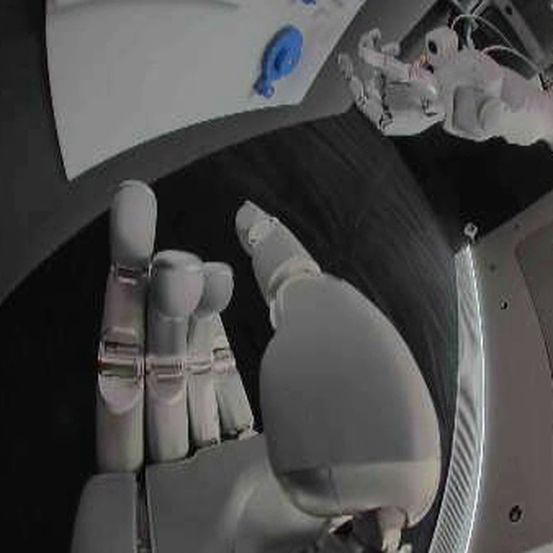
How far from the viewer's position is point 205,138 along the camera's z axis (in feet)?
0.914

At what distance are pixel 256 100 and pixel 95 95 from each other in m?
0.222

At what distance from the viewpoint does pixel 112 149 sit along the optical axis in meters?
0.152

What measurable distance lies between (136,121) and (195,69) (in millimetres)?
66

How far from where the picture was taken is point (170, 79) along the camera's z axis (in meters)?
0.152

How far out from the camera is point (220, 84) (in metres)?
0.205

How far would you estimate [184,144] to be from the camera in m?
0.252

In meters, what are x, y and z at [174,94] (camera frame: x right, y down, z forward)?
(-0.091, -0.139, 0.168)

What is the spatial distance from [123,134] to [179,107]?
0.198ft

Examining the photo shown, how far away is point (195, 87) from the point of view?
183 millimetres

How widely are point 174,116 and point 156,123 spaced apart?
21 millimetres

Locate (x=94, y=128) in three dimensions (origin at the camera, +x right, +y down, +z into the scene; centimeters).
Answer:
(-13.6, -9.7, 12.1)

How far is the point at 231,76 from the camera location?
20.7 cm

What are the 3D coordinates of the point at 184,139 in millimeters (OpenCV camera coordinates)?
(-113, -142, 247)

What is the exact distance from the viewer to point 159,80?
0.144 meters

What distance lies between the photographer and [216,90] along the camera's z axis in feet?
0.686
